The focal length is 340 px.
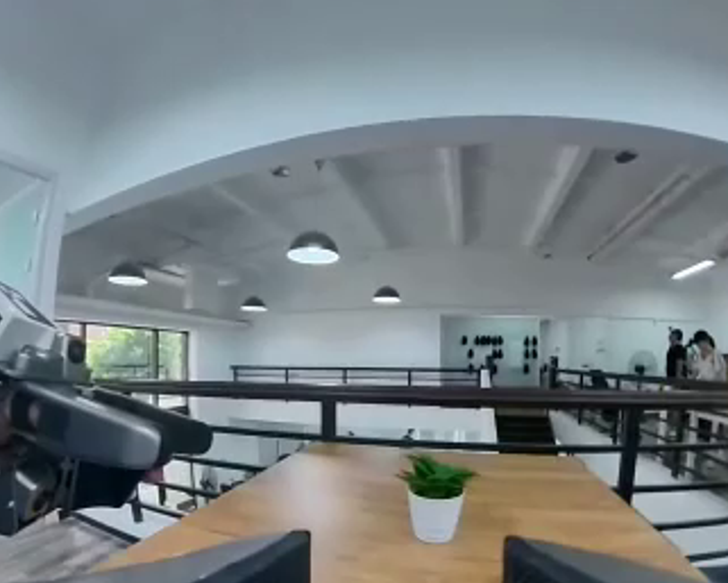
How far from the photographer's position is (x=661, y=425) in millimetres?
2690

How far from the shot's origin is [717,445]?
35.34 inches

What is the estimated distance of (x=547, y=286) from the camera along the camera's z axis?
21.644ft

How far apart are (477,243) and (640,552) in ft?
22.780

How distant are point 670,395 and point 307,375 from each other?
274.67 inches

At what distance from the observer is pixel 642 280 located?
6.009m

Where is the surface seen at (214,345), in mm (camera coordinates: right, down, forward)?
(-3622, 1199, 7964)

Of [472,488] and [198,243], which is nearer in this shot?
[472,488]

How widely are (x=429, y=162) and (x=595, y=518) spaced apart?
4.530 metres

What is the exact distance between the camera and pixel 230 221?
18.807 feet

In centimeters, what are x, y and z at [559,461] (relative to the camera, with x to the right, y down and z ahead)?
(66.3, 55.6, 94.6)

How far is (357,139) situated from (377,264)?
5823mm

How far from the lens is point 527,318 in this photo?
694.3 centimetres

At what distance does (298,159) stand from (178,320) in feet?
18.367

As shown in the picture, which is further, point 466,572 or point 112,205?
point 112,205

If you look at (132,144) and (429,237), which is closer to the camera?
(132,144)

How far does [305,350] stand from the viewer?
7501 millimetres

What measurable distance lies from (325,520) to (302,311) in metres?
7.195

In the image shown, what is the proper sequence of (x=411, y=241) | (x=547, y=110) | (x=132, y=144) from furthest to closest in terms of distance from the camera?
(x=411, y=241) → (x=132, y=144) → (x=547, y=110)

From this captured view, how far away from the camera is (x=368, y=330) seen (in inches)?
287.00

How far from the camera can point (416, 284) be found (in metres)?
7.233

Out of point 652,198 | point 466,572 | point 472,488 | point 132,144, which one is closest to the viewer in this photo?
point 466,572

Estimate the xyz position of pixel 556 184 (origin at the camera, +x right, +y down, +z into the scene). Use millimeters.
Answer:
(2591, -1576, 4353)
